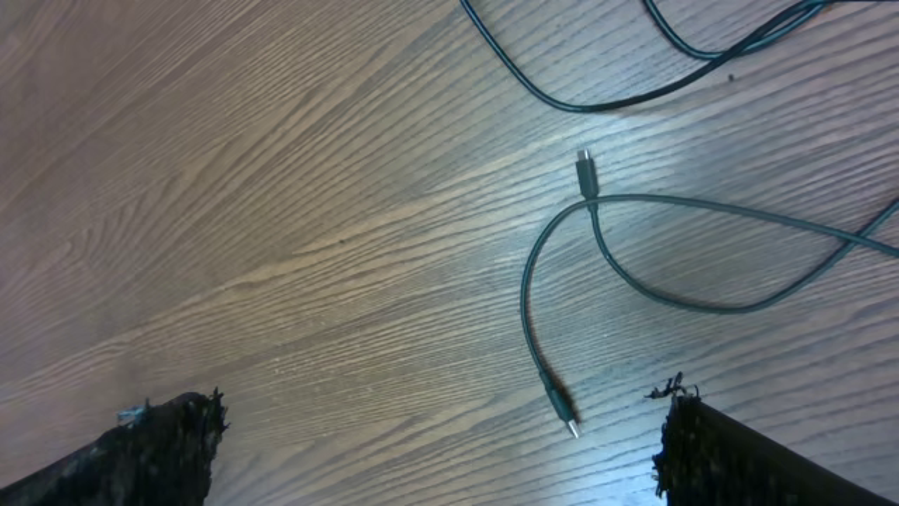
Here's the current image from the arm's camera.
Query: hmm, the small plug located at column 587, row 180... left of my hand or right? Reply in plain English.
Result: For alignment with the small plug located at column 587, row 180, the direction of travel is right.
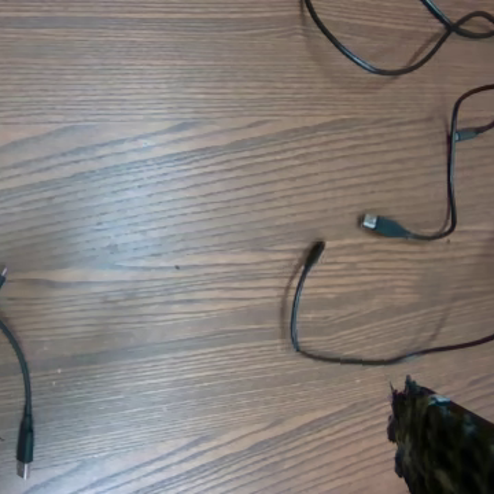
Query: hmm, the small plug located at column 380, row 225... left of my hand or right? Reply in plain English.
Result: For alignment with the small plug located at column 380, row 225, the direction of travel is right.
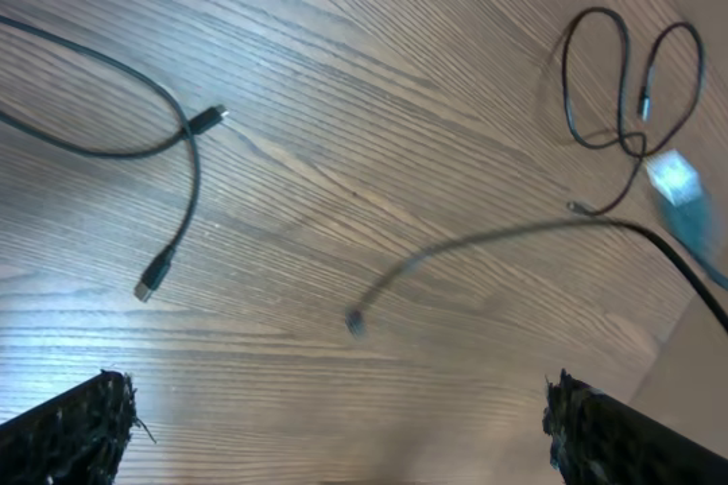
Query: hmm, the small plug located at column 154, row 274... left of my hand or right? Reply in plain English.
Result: For alignment with the small plug located at column 154, row 274, the direction of travel is left.
